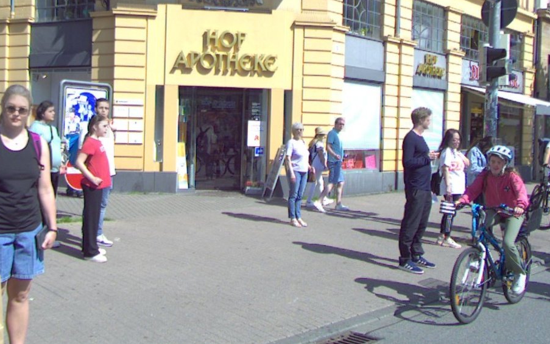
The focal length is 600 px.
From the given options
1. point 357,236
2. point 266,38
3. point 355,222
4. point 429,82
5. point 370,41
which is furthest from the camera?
point 429,82

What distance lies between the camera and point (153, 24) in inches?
502

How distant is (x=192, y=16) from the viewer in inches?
510

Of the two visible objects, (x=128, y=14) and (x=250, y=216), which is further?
(x=128, y=14)

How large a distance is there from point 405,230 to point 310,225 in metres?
2.67

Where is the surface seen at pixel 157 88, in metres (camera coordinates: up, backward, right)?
(1.86, -13.76, -2.73)

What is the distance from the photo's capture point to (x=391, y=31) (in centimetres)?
1612

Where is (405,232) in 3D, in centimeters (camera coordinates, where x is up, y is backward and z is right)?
(-69, -750, 152)

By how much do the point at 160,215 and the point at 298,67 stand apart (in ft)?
17.3

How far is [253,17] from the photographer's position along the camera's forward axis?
13313 millimetres

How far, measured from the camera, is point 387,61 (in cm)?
1595

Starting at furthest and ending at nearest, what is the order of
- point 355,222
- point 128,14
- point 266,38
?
point 266,38, point 128,14, point 355,222

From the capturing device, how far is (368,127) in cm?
1563

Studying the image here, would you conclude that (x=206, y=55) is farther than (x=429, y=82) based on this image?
No

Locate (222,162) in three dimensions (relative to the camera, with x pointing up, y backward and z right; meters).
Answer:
(0.25, -16.82, -1.48)

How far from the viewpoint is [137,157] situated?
1290cm

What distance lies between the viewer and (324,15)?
45.5 ft

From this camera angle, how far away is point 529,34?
22.8 metres

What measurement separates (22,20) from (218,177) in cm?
654

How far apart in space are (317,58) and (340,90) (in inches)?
42.7

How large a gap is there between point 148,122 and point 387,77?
6.52m

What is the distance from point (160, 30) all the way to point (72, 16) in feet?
11.8

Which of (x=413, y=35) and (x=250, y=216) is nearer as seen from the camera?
(x=250, y=216)
